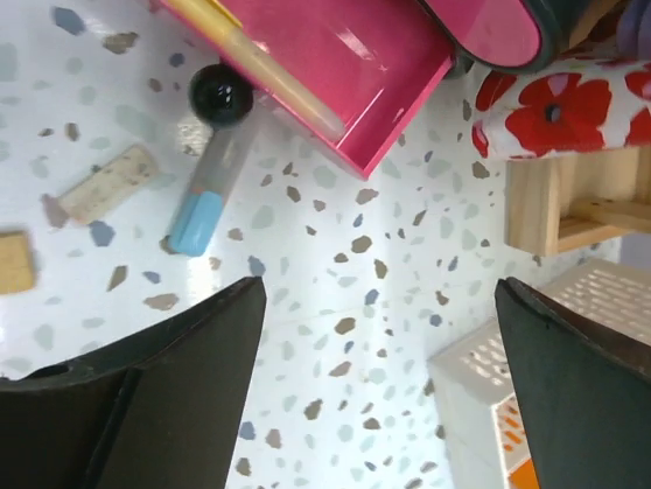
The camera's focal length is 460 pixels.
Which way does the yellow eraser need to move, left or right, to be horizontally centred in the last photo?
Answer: right
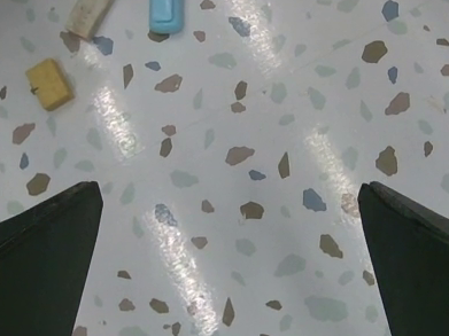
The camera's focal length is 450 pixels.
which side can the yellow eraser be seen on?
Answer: left
